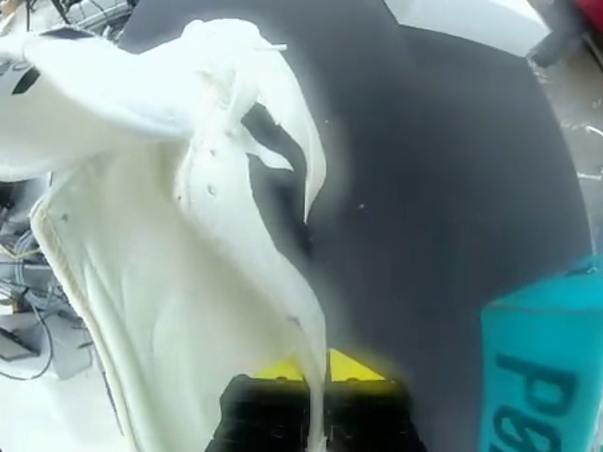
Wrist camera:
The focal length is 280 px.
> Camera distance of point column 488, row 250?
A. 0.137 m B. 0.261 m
B
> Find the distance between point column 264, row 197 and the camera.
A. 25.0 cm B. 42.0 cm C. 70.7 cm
A
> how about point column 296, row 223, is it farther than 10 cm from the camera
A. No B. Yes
B
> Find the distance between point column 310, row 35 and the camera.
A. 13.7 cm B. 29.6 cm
B
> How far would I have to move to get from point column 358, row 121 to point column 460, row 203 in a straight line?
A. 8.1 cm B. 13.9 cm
B
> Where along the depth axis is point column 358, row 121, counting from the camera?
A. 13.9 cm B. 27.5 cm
B
